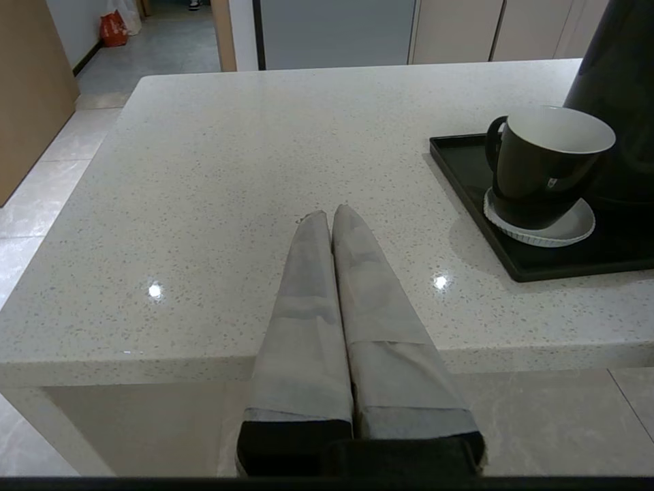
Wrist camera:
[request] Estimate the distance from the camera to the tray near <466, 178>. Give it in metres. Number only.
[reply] 0.55
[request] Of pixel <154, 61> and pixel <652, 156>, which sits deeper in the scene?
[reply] pixel <154, 61>
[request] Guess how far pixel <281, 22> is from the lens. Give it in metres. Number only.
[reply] 1.95
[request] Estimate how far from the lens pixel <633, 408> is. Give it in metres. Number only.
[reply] 1.31
